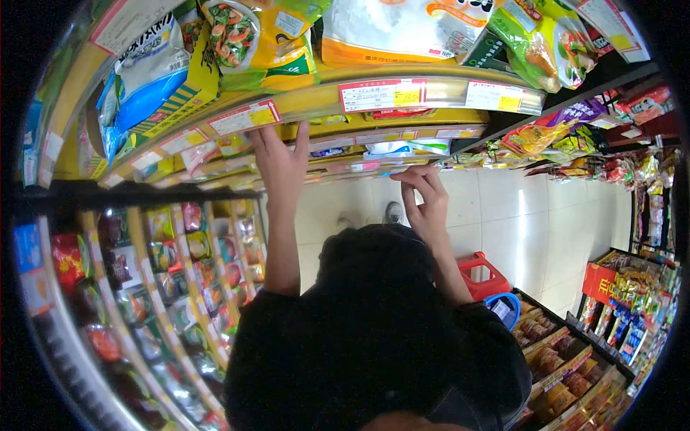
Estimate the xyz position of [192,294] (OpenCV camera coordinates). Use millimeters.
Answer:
(-650, 339, 681)

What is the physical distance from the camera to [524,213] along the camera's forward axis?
4.565ft

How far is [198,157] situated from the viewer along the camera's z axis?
0.39 meters

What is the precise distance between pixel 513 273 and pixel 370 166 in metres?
1.72

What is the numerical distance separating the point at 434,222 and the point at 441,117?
20.7 cm

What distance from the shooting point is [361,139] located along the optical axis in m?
0.42

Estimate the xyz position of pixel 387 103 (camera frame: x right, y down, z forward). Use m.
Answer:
(0.040, -0.121, 0.224)

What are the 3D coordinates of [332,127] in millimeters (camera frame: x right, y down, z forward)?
(-36, -150, 376)

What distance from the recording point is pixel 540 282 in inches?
57.88

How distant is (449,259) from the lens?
0.38 m

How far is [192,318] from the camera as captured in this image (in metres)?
0.65

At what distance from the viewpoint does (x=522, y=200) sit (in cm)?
137.2

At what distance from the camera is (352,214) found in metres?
1.46

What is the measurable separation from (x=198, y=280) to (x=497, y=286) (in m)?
1.61

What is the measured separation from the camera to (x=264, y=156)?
12.14 inches

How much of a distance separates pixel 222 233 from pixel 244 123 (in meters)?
0.98

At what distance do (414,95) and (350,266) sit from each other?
1.200 feet
